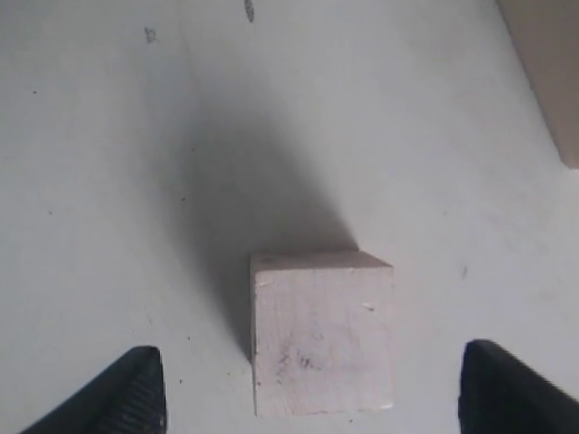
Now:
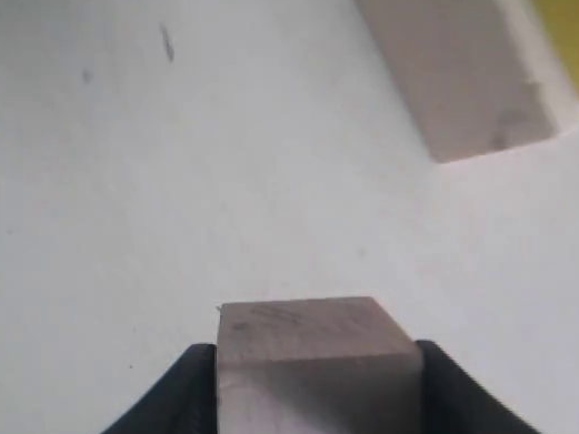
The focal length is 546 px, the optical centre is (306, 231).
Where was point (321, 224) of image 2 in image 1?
[419, 234]
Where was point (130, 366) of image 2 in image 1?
[181, 382]
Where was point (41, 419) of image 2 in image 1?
hidden
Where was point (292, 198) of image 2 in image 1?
[388, 199]
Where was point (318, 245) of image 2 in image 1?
[413, 259]
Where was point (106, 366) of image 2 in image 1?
hidden
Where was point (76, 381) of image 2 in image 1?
hidden
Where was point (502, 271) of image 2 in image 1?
out of view
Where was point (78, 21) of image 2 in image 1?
out of view
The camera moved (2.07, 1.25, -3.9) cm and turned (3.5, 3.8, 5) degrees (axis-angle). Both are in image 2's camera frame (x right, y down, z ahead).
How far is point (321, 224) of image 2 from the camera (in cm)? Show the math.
In image 1: (419, 234)
Lens distortion: small
Corrected for the turn = (419, 234) rotated by (-3.5, -3.8, -5) degrees = (383, 259)
Shift in x = 383 - 321 = 62 px
Pixels from centre = 383 - 306 = 77 px
Depth = (focal length * move right - pixels from centre * move ahead) / shift = (546 * 2.07 - 77 * (-3.9)) / 62 = (1130.22 - (-300.3)) / 62 = 1430.52 / 62 = 23.1 cm
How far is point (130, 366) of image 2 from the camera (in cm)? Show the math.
In image 1: (181, 382)
Lens distortion: small
Corrected for the turn = (181, 382) rotated by (-3.5, -3.8, -5) degrees = (155, 434)
Shift in y = 434 - 366 = 68 px
Pixels from centre = 434 - 231 = 203 px
Depth = (focal length * move down - pixels from centre * move ahead) / shift = (546 * 1.25 - 203 * (-3.9)) / 68 = (682.5 - (-791.7)) / 68 = 1474.2 / 68 = 21.7 cm
